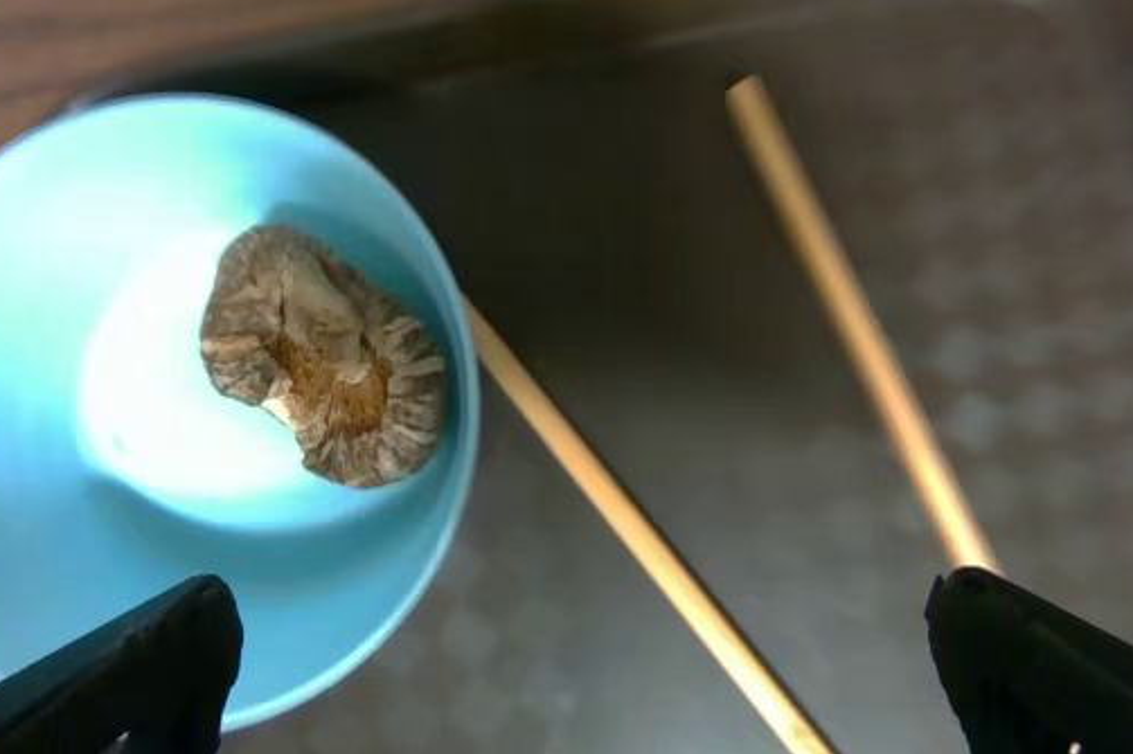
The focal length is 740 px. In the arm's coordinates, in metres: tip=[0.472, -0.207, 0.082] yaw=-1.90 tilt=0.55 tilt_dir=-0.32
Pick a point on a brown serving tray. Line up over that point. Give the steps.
Brown serving tray: pixel (983, 70)
Where the gripper would land: (582, 524)
Offset right in the picture ≈ 0.099 m
Offset up in the picture ≈ 0.113 m
Picture right, in the arm's axes = (cos(yaw), sin(yaw)) = (cos(-1.90), sin(-1.90)) = (-0.323, -0.946)
Picture up, in the arm's axes = (-sin(yaw), cos(yaw)) = (0.946, -0.323)
Move = offset right × picture right + offset up × picture up = 0.099 × (-0.323, -0.946) + 0.113 × (0.946, -0.323) = (0.075, -0.130) m
New position = tip + move = (0.472, -0.207) + (0.075, -0.130) = (0.547, -0.337) m
Distance to move = √(0.075² + (-0.130)²) = 0.150 m
Lined up before the move (within 0.02 m)? 0.150 ≥ 0.02, so no
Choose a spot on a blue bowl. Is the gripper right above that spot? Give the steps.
Blue bowl: pixel (77, 482)
Where the gripper would land: (582, 524)
Offset right in the picture ≈ -0.114 m
Offset up in the picture ≈ 0.010 m
Picture right, in the arm's axes = (cos(yaw), sin(yaw)) = (cos(-1.90), sin(-1.90)) = (-0.323, -0.946)
Picture up, in the arm's axes = (-sin(yaw), cos(yaw)) = (0.946, -0.323)
Move = offset right × picture right + offset up × picture up = -0.114 × (-0.323, -0.946) + 0.010 × (0.946, -0.323) = (0.046, 0.105) m
New position = tip + move = (0.472, -0.207) + (0.046, 0.105) = (0.518, -0.102) m
Distance to move = √(0.046² + 0.105²) = 0.115 m
Lined up (within 0.02 m)? 0.115 ≥ 0.02, so no
